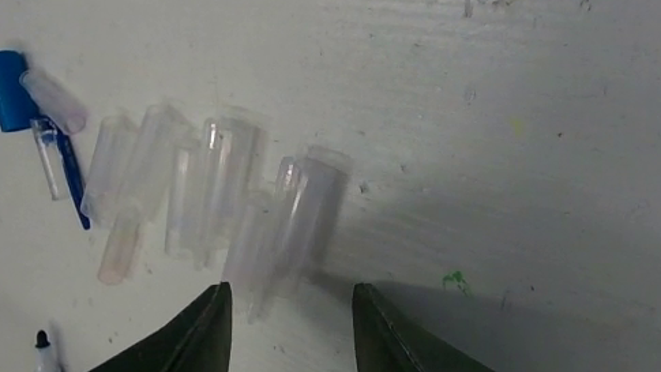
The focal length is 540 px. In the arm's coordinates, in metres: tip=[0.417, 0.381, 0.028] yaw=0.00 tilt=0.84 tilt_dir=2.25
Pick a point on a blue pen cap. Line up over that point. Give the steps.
Blue pen cap: at (3, 67)
Where the gripper would land: (315, 258)
Offset right in the image ≈ -0.138 m
Offset up in the image ≈ 0.055 m
Image right, in the arm's axes = (cos(yaw), sin(yaw)) = (cos(0.00), sin(0.00)) = (1.000, 0.000)
Image up, in the arm's axes = (-sin(yaw), cos(yaw)) = (0.000, 1.000)
Move = offset right · image right + offset up · image up = -0.138 · (1.000, 0.000) + 0.055 · (0.000, 1.000) = (-0.138, 0.055) m
Goal = tip + move = (0.417, 0.381) + (-0.138, 0.055) = (0.279, 0.436) m
Distance to move = √((-0.138)² + 0.055²) = 0.149 m
Lined up already (within 0.02 m)? 0.149 ≥ 0.02, so no
